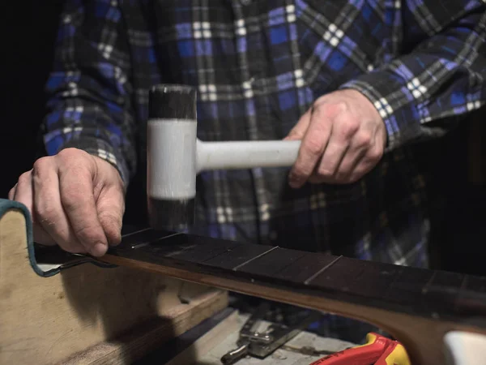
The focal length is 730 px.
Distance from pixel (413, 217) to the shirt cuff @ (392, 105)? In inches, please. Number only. 11
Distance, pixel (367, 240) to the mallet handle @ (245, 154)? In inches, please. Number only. 13
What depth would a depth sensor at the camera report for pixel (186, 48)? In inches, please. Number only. 39
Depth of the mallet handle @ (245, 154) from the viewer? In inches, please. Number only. 31
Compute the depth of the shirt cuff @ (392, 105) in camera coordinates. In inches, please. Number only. 34
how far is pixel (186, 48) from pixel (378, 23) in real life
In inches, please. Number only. 10
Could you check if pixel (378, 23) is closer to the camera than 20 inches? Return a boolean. false
